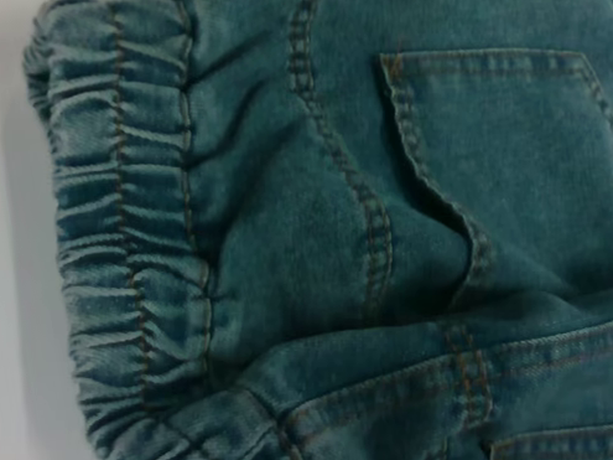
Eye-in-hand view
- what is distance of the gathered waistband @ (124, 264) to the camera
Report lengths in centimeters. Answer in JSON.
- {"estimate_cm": 19.8}
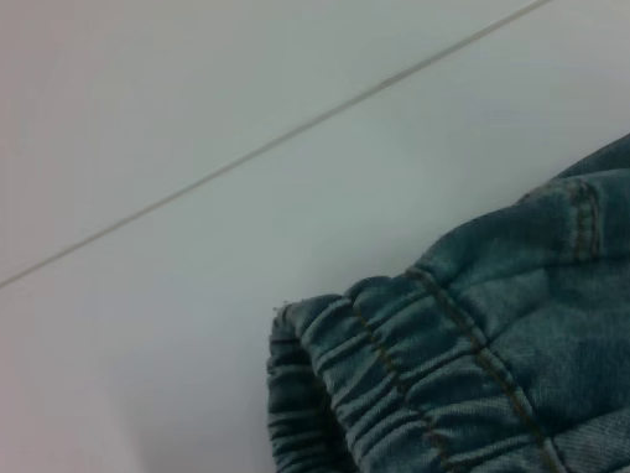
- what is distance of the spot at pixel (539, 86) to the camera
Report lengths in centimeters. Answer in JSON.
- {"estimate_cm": 32.2}
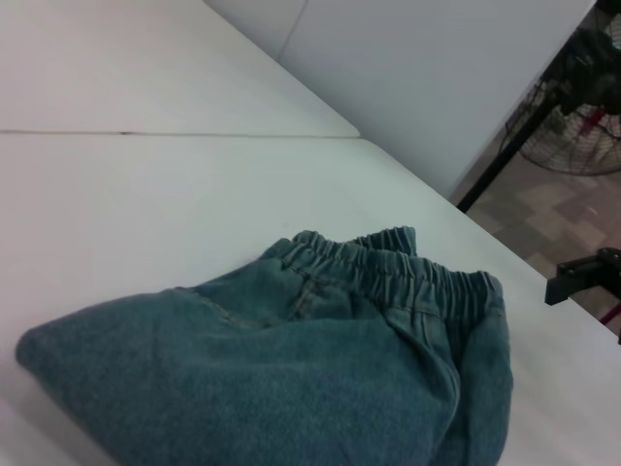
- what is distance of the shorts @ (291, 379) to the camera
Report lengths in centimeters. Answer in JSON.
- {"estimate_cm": 31.0}
